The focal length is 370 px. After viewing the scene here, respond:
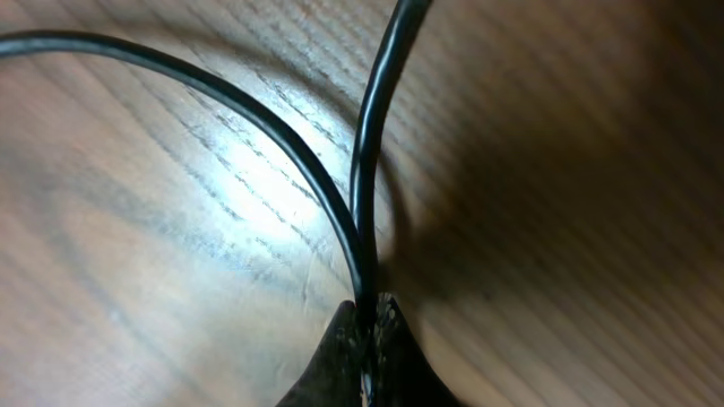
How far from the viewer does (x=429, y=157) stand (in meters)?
0.087

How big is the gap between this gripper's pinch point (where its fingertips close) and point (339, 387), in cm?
3.7

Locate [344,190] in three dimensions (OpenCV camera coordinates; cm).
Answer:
(-0.4, -0.3, 9.5)

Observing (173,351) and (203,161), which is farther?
(173,351)

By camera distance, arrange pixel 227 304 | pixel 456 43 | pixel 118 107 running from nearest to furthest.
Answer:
pixel 456 43 → pixel 118 107 → pixel 227 304

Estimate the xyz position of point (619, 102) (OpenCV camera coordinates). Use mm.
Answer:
(54, -20, 75)

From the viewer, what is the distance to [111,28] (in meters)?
0.091

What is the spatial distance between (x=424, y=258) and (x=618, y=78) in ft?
0.191

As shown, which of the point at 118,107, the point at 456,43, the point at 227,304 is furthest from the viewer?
the point at 227,304

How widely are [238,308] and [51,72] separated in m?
0.085

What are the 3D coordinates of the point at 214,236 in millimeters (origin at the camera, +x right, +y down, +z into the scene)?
(-43, 10, 110)

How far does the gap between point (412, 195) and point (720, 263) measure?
7.1cm

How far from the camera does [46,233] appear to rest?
0.124 metres

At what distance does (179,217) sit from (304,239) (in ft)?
0.130

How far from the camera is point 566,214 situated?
86mm

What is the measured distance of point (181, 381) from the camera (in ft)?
0.464

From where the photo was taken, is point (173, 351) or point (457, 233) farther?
point (173, 351)

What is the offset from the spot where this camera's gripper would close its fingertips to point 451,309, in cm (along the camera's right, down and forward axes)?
(2.6, -0.5, 0.8)

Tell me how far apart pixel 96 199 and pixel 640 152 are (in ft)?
0.481

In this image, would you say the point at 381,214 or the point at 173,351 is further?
the point at 173,351

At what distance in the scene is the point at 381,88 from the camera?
82 mm

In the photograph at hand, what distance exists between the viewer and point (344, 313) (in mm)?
88

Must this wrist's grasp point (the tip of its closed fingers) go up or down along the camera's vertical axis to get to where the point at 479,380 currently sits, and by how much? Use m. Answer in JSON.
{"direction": "down", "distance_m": 0.019}

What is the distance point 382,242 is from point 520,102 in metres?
0.047

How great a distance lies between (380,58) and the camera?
3.14 inches

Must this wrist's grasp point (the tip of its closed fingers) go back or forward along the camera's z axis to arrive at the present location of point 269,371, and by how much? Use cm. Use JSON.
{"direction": "forward", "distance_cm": 3.4}

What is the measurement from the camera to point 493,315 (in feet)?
0.330
